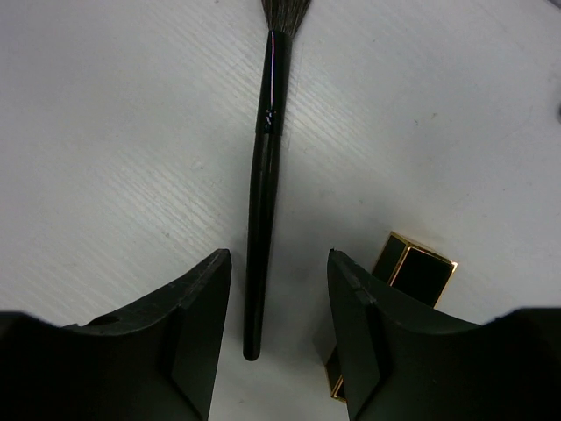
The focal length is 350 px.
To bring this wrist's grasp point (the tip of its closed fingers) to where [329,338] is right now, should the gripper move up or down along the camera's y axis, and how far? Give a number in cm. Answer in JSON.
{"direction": "down", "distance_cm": 4.0}

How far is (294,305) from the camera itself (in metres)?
0.161

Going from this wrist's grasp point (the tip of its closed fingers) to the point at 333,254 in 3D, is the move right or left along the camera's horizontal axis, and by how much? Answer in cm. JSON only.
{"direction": "right", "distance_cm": 2.2}

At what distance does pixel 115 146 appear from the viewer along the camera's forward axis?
0.498 ft

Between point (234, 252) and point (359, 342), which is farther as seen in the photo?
point (234, 252)

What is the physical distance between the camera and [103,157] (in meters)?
0.152

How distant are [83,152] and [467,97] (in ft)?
0.557

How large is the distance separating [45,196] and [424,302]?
171 mm

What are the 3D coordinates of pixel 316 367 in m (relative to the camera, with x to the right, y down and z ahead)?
(0.019, 0.076, 0.165)

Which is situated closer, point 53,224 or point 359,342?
point 359,342

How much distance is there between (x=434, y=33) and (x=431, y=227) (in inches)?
3.28

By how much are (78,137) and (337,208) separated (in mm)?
119

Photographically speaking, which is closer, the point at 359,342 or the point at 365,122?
the point at 359,342

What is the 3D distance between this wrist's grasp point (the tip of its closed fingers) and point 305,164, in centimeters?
4.2

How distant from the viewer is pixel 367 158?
152 millimetres

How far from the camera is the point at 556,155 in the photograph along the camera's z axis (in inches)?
5.94

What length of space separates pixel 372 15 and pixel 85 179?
14.4 cm

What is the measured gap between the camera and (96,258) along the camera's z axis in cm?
15.9

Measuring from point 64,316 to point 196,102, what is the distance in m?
0.118

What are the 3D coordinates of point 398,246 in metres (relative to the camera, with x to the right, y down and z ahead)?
(0.050, 0.015, 0.143)

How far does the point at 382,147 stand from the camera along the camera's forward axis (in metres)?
0.151

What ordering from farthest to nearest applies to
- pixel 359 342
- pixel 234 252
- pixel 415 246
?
pixel 234 252, pixel 415 246, pixel 359 342

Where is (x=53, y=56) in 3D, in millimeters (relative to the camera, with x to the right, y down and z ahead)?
(-97, -66, 147)

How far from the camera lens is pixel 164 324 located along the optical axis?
0.071 metres

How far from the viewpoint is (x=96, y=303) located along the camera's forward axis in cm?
16.2

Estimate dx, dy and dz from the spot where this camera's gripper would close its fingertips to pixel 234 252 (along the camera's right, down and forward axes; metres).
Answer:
(-0.020, -0.001, 0.008)

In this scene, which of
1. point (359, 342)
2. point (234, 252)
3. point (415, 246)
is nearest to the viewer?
point (359, 342)
